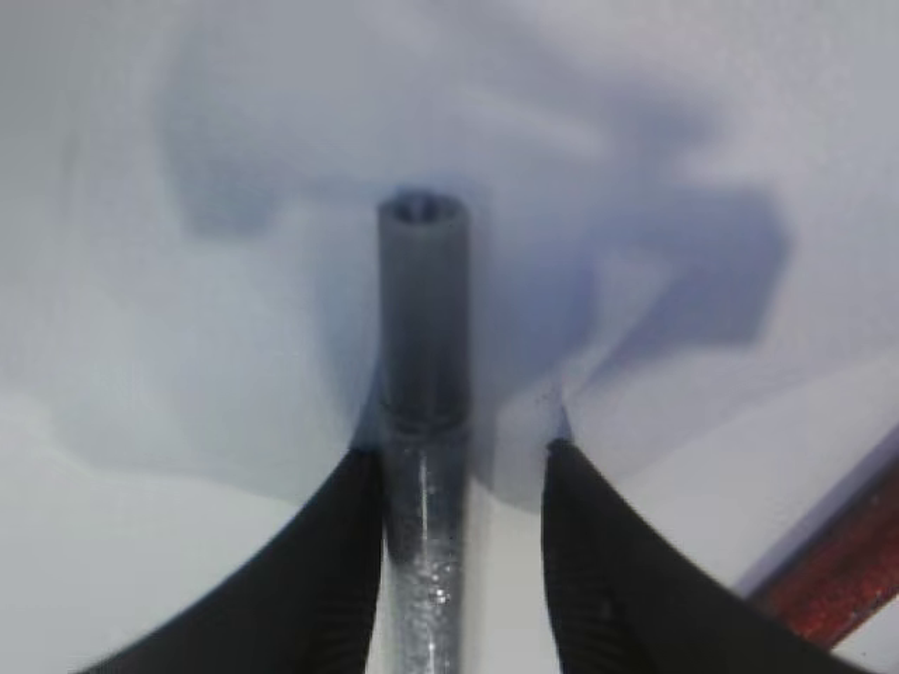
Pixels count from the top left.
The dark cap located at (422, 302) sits 1.6 in from the gripper's fingertips.
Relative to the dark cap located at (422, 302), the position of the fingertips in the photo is lower.
